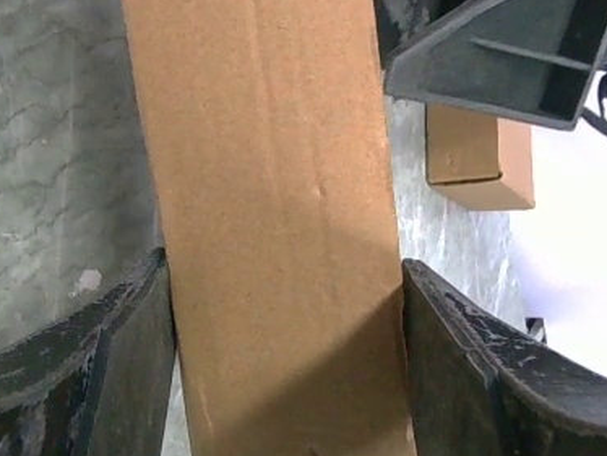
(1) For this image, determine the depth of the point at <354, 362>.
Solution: About 13.6 cm from the camera.
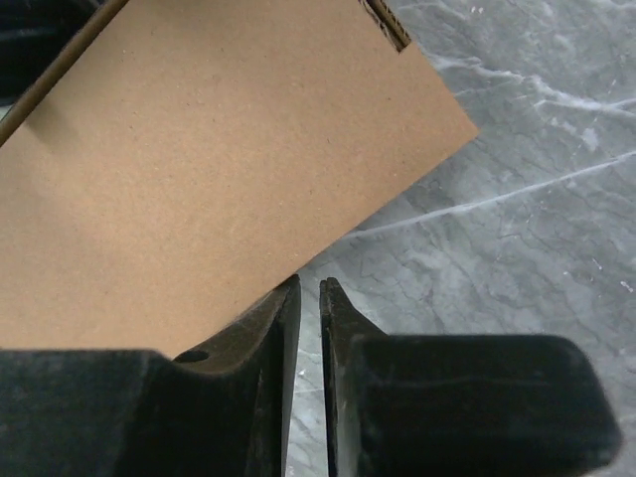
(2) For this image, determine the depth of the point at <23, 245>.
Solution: About 13.3 cm from the camera.
